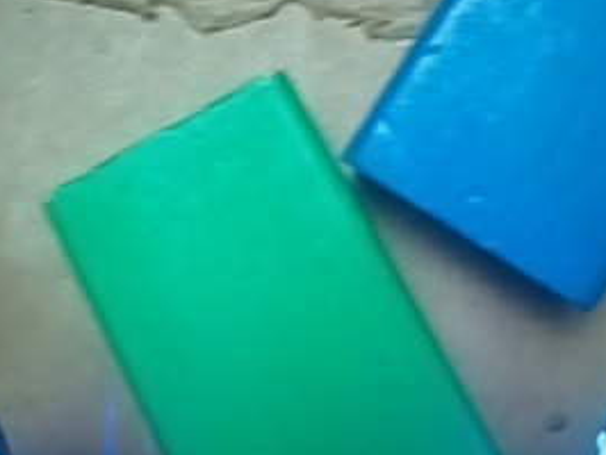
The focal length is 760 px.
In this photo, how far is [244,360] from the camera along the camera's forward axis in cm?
7.6

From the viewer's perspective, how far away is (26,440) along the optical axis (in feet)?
0.296

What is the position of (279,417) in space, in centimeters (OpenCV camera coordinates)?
(-0.2, 1.9, 7.5)

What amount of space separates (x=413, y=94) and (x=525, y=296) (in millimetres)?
28

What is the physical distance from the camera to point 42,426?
0.296ft

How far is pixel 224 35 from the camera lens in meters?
0.093

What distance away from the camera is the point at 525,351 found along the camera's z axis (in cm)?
8.7

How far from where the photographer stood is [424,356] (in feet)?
0.246

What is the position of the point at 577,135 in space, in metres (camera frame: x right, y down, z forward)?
(0.027, -0.009, 0.073)

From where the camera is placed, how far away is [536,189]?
7.4 cm

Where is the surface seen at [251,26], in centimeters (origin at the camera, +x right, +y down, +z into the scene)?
(-0.6, -2.5, 9.3)

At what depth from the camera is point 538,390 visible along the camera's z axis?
0.285 ft

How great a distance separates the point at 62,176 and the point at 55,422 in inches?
1.18

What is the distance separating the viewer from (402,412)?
74 millimetres

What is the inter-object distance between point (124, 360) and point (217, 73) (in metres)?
0.037

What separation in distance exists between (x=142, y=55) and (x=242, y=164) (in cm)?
2.6

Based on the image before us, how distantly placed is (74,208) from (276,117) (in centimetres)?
2.3
